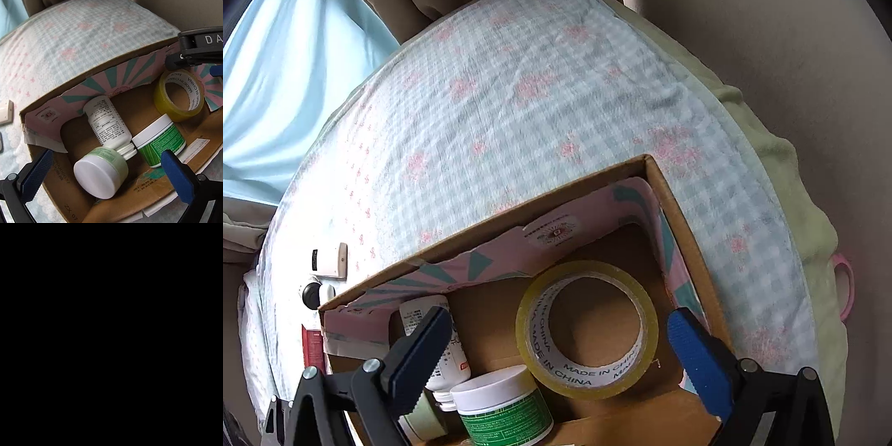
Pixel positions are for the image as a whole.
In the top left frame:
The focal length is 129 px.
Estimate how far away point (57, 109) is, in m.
0.182
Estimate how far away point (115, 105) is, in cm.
23.4
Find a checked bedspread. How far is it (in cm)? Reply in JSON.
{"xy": [65, 38], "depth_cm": 30.9}
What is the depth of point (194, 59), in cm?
8.5
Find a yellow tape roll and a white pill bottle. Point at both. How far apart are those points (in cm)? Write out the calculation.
Yellow tape roll: at (178, 94), depth ≈ 23.4 cm
White pill bottle: at (107, 123), depth ≈ 18.6 cm
Offset across the image ≈ 15.6 cm
Depth offset = 23.4 - 18.6 = 4.8 cm
Total distance = sqrt(offset across the image^2 + depth offset^2) = sqrt(15.6^2 + 4.8^2) = 16.3 cm
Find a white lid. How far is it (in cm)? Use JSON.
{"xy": [101, 173], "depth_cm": 14.7}
